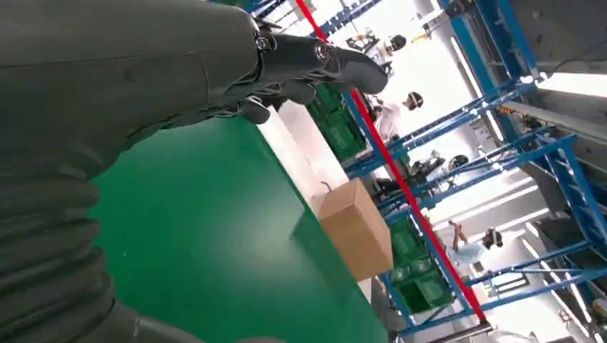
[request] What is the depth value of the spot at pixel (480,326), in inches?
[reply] 89 in.
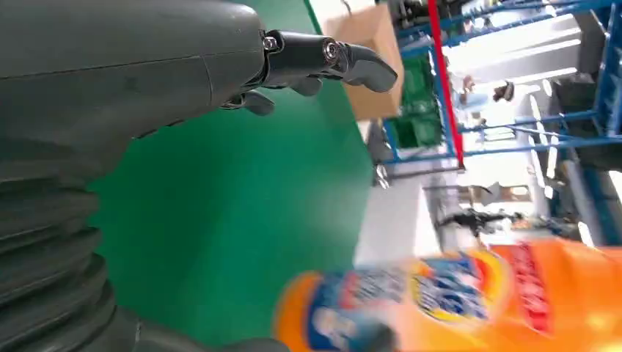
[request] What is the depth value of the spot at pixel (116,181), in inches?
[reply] 11 in.
